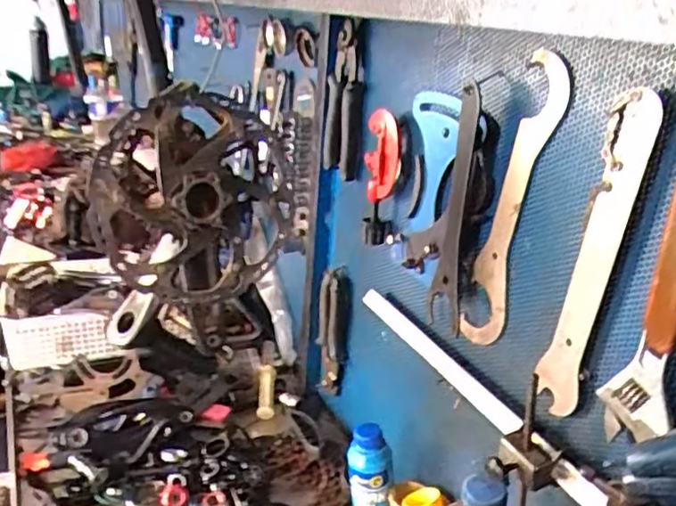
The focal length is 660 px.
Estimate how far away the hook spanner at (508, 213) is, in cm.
58.6
